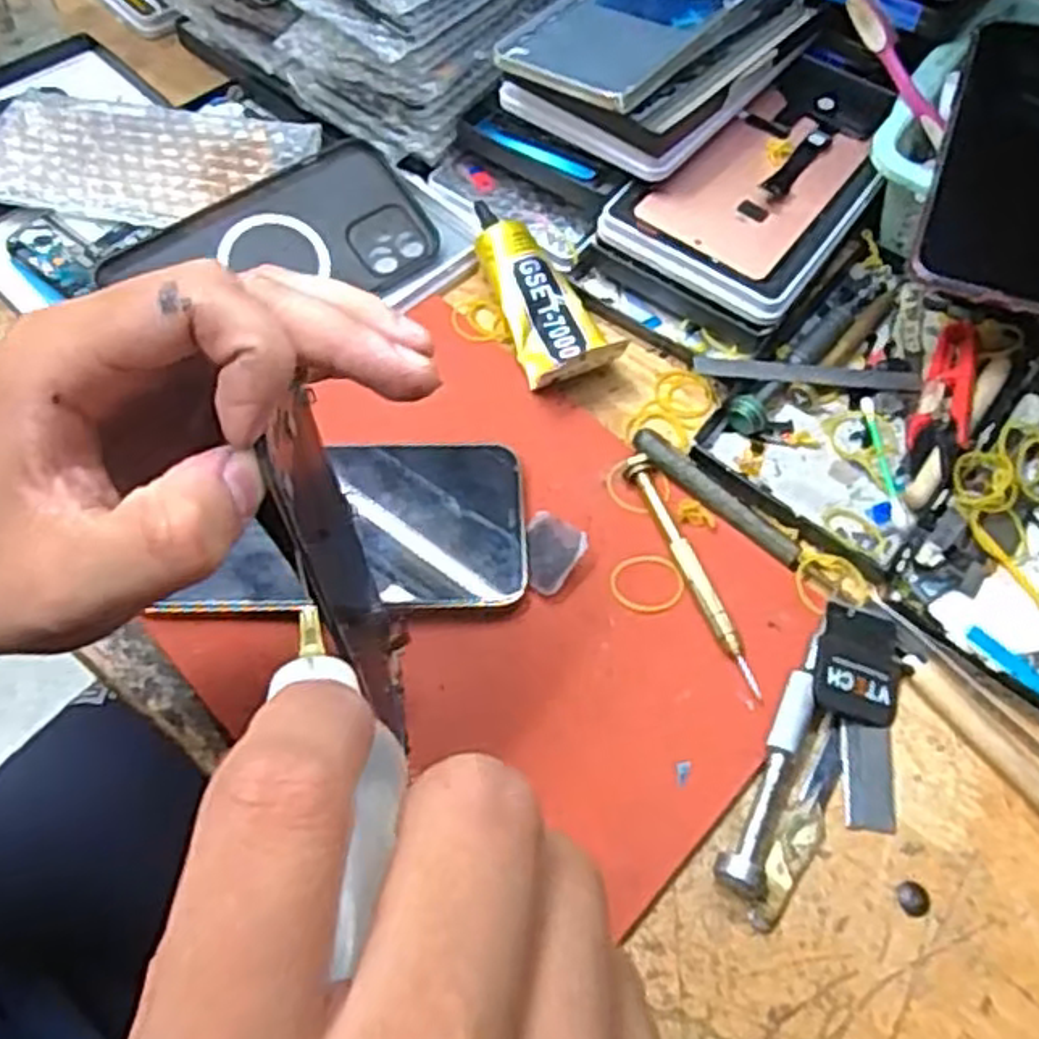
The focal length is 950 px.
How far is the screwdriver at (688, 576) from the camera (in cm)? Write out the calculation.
Edge pixels: (629, 458), (760, 694)
Physical span across the line of sight ≈ 11.3 cm
Span in the image = √((760 - 629)² + (694 - 458)²) = 270 px
Distance = focal length · physical span / span in the image = 950 · 11.3 / 270 = 39.8 cm
